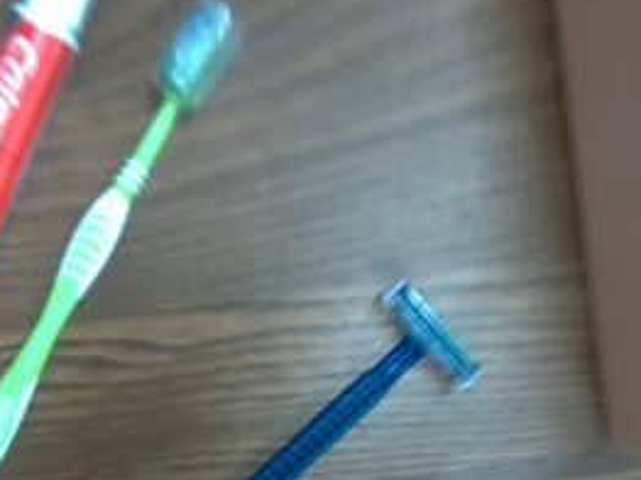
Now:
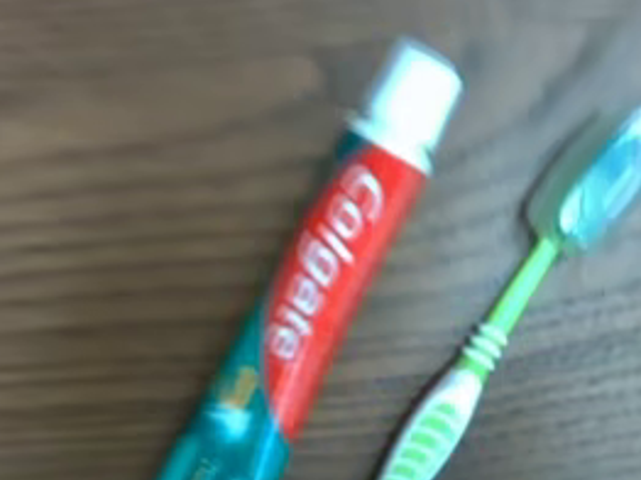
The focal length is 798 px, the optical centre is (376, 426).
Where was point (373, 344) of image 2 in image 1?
[53, 182]
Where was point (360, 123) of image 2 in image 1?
[19, 6]
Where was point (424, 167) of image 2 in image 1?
[72, 43]
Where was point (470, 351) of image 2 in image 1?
[119, 177]
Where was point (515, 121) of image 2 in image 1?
[145, 21]
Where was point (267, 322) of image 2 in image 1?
out of view
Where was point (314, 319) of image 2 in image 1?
out of view
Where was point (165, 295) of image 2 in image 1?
out of view
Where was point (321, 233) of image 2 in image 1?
out of view
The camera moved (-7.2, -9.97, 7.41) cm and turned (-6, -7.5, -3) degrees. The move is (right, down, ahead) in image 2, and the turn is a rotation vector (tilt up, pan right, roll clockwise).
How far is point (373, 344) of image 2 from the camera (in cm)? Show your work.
Match in image 1: (53, 182)
Lens distortion: small
Corrected for the turn = (53, 182) rotated by (6, 7.5, 3) degrees = (174, 86)
Disparity in y = 86 − 344 = -258 px
Pixels from centre = 86 − 426 = -340 px
Depth = (focal length × move down − pixels from centre × move ahead) / disparity = (798 × (-9.97) − (-340) × 7.41) / (-258) = (-7956.06 − (-2519.4)) / (-258) = -5436.66 / (-258) = 21.1 cm
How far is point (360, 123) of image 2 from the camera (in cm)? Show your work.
Match in image 1: (19, 6)
Lens distortion: small
Corrected for the turn = (19, 6) rotated by (6, 7.5, 3) degrees = (144, -100)
Disparity in y = -100 − 123 = -223 px
Pixels from centre = -100 − 426 = -526 px
Depth = (focal length × move down − pixels from centre × move ahead) / disparity = (798 × (-9.97) − (-526) × 7.41) / (-223) = (-7956.06 − (-3897.66)) / (-223) = -4058.4 / (-223) = 18.2 cm
